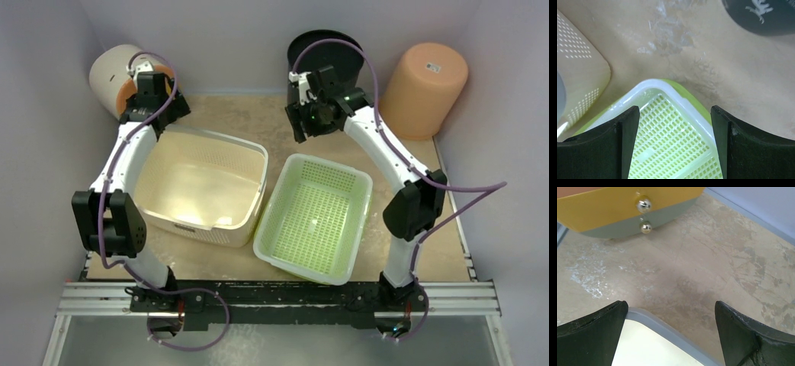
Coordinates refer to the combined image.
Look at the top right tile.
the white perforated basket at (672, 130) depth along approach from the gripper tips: 8.0 centimetres
